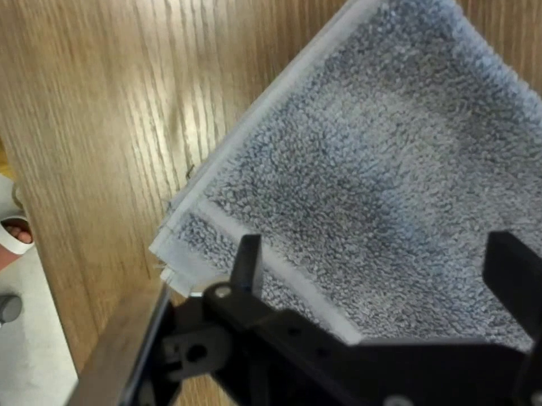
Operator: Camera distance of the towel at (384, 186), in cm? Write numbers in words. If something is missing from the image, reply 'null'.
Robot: Nineteen centimetres
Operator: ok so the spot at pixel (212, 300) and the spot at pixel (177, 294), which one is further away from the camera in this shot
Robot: The spot at pixel (177, 294)
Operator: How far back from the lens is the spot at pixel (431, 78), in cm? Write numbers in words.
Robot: Eighteen centimetres
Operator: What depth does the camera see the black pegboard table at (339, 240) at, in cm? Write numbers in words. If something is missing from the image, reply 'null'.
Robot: null
